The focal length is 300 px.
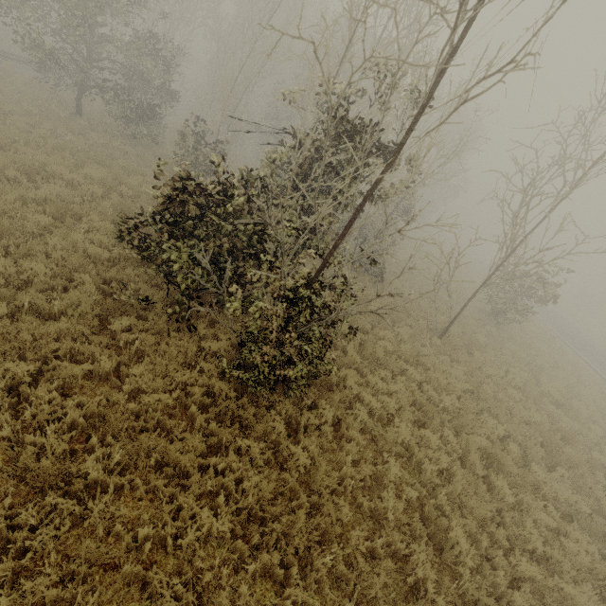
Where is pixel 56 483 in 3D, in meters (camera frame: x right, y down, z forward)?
(-3.40, 2.49, 4.18)

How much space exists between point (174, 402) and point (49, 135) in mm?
15132

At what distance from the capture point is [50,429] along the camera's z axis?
441 cm

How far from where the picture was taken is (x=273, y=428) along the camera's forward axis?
5.93 meters

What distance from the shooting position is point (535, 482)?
294 inches

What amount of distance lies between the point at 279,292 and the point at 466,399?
28.7ft

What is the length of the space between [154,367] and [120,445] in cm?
157

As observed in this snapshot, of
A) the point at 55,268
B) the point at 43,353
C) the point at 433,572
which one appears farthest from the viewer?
the point at 55,268

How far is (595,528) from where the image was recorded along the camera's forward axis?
7.17 metres

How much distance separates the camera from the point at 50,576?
348 cm

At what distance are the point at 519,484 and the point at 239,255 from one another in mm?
9297

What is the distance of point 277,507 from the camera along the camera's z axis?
5.12 m

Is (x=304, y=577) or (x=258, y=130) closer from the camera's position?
(x=304, y=577)

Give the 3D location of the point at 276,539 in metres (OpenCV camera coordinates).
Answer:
(-0.41, 3.62, 4.64)

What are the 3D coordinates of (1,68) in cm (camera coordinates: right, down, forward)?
(-1958, -1521, 1967)

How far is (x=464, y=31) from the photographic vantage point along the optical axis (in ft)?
12.0

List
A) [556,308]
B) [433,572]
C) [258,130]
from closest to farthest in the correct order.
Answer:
[433,572] < [258,130] < [556,308]

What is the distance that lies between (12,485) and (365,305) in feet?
36.2

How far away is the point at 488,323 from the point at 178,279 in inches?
734

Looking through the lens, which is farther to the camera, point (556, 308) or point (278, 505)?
point (556, 308)

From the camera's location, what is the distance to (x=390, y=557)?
5211 millimetres

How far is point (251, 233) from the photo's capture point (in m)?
7.03

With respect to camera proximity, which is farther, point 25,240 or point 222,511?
point 25,240
